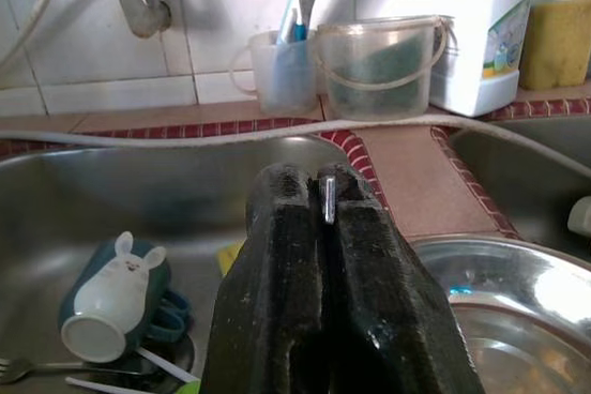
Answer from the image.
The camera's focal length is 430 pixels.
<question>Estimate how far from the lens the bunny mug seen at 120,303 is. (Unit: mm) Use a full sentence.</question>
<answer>The bunny mug seen at 120,303 appears at a camera distance of 372 millimeters.</answer>
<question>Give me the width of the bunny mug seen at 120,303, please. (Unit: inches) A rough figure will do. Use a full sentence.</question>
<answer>The real width of the bunny mug seen at 120,303 is roughly 4 inches.</answer>
